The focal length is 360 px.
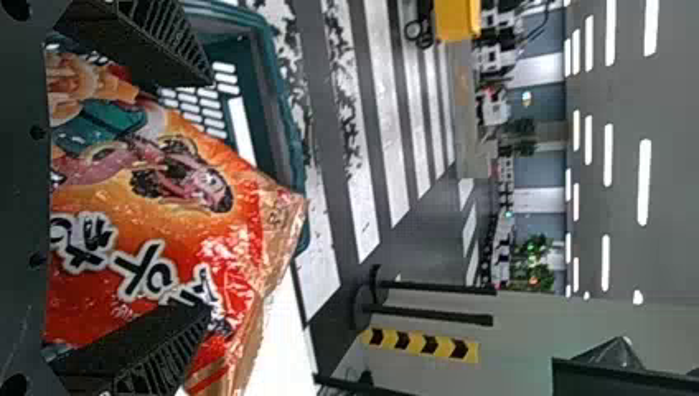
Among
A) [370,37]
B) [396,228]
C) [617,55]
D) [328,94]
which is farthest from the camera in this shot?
[617,55]

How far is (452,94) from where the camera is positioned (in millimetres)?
6056

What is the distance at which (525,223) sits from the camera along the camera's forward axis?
13.027m

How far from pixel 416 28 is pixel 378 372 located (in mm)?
3231

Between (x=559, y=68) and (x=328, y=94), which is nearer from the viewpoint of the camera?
(x=328, y=94)

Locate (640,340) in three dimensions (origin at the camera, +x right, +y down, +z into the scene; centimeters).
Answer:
(171.0, 85.0, 208.3)

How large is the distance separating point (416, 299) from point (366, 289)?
2.021 ft

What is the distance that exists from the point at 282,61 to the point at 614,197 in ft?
23.732

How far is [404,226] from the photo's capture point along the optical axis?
3518 millimetres

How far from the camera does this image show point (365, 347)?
2.566 metres

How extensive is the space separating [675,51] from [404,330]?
445.3 centimetres

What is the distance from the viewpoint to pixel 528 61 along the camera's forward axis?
1186.3cm

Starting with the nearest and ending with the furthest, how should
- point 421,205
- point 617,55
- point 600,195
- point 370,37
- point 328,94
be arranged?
point 328,94 → point 370,37 → point 421,205 → point 617,55 → point 600,195

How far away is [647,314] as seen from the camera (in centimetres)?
231.1

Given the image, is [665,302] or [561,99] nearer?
[665,302]

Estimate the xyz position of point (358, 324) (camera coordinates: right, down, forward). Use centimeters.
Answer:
(6.1, 88.1, 246.0)

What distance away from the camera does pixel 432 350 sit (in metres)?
2.308

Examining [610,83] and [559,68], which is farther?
[559,68]

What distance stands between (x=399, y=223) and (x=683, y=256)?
333.4cm

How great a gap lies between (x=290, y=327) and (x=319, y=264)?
152.7cm

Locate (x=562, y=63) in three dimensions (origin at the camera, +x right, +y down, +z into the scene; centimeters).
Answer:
(685.9, -428.0, 1140.6)

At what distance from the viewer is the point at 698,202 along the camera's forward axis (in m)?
3.603

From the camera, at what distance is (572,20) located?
399.96 inches
